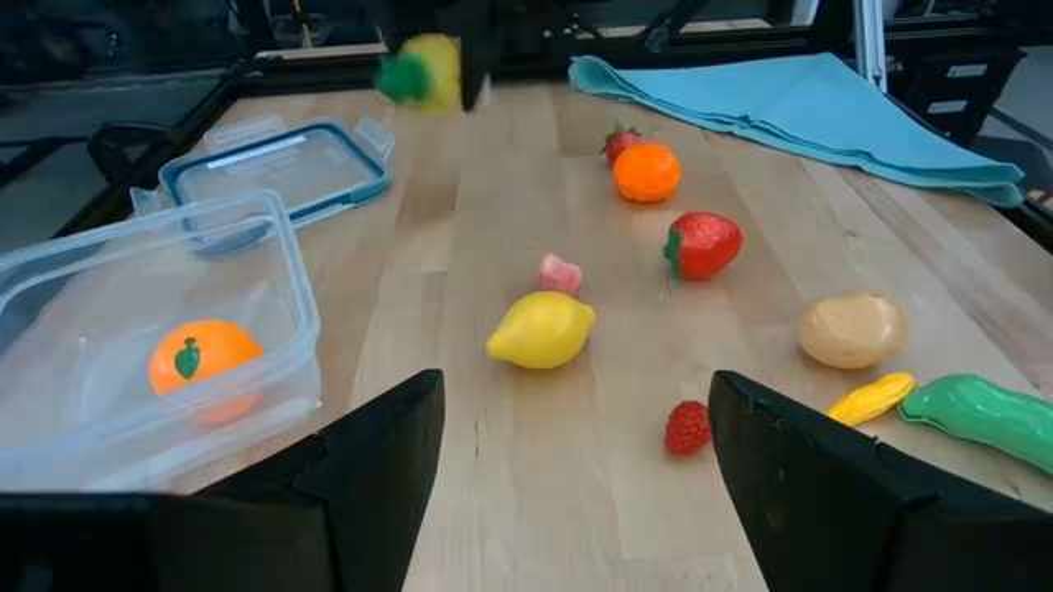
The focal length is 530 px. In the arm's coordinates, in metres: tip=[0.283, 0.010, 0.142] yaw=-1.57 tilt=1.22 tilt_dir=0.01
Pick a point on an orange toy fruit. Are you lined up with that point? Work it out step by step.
Orange toy fruit: at (194, 357)
Spot straight below the gripper: below the picture
Error right in the picture ≈ -0.182 m
Error up in the picture ≈ 0.112 m
Picture right, in the arm's axes = (cos(yaw), sin(yaw)) = (cos(-1.57), sin(-1.57)) = (0.001, -1.000)
Picture up, in the arm's axes = (-sin(yaw), cos(yaw)) = (1.000, 0.001)
Move = error right · picture right + error up · picture up = -0.182 · (0.001, -1.000) + 0.112 · (1.000, 0.001) = (0.112, 0.182) m
New position = tip + move = (0.283, 0.010) + (0.112, 0.182) = (0.395, 0.192) m
Distance to move = √(0.112² + 0.182²) = 0.214 m
Lined up (within 0.02 m)? 0.214 ≥ 0.02, so no
